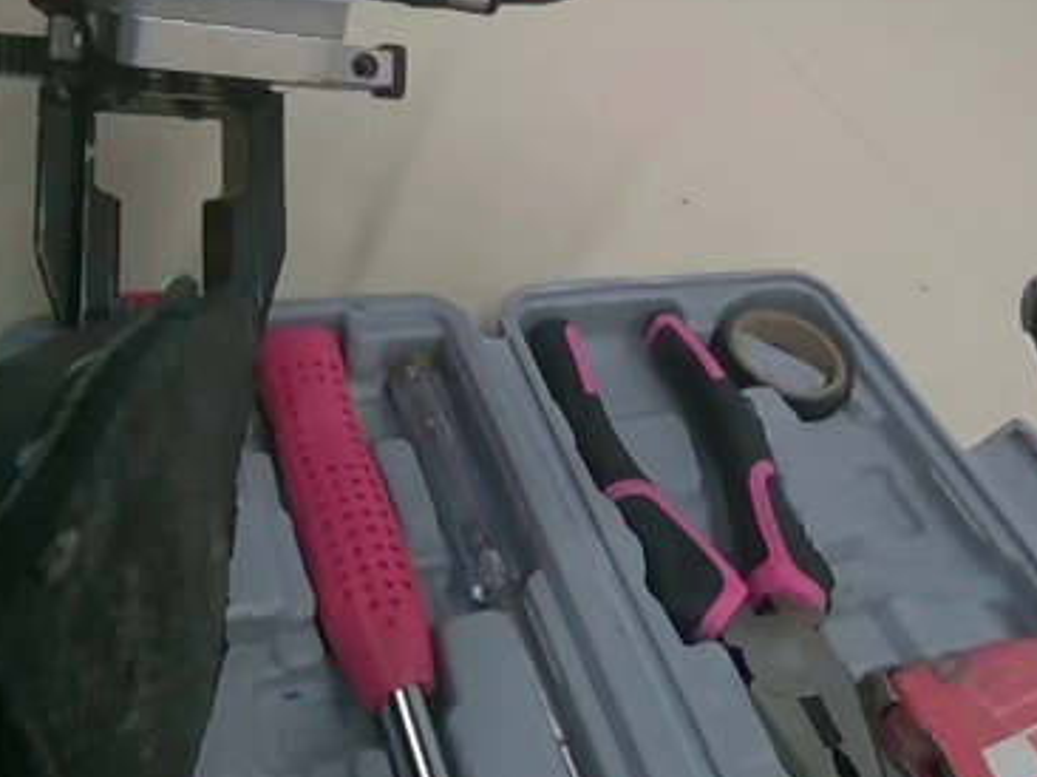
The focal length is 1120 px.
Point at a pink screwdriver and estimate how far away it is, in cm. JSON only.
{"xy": [347, 523], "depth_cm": 24.2}
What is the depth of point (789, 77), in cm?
52.3
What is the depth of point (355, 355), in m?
0.29
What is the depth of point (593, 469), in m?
0.28
